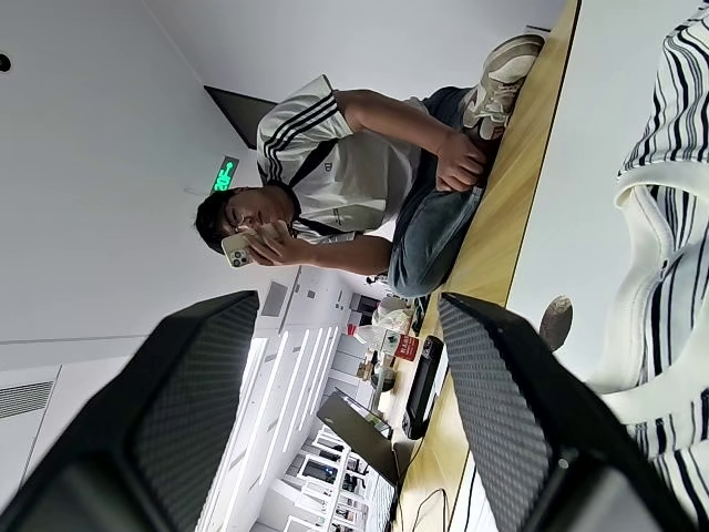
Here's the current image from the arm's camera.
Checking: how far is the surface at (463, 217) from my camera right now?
81.4 cm
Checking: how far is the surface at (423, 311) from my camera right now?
114.6 cm
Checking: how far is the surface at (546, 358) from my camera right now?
6.4 cm
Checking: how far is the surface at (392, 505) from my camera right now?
69.1 cm
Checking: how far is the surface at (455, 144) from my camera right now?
78.8 cm
